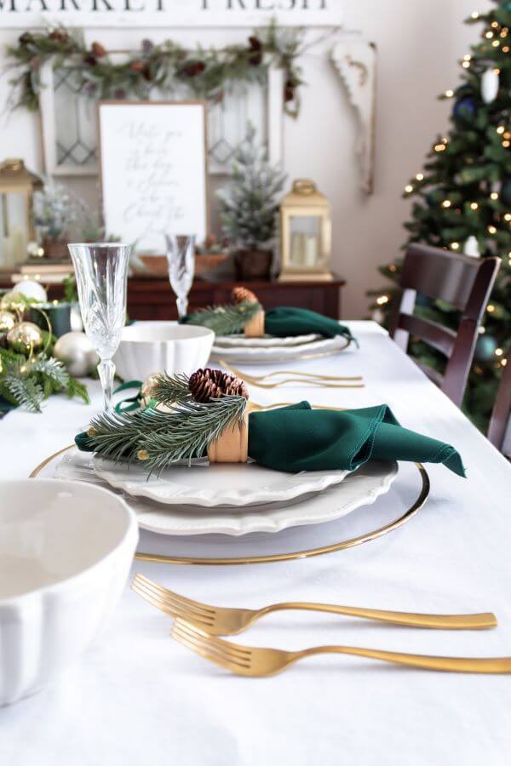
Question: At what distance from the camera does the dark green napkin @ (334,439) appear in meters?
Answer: It's 1.022 m away.

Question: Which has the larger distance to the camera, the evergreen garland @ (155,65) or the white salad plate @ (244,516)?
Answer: The evergreen garland is farther.

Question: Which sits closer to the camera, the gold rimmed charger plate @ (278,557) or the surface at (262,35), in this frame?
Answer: Looks like the gold rimmed charger plate @ (278,557).

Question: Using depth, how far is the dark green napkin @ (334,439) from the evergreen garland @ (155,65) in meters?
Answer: Close to 2.654 m.

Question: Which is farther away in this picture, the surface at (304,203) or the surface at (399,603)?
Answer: The surface at (304,203) is the more distant one.

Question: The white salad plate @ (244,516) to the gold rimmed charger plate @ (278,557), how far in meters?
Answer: Approximately 0.054 m.

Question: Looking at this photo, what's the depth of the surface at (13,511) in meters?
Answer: Somewhere near 0.829 m.

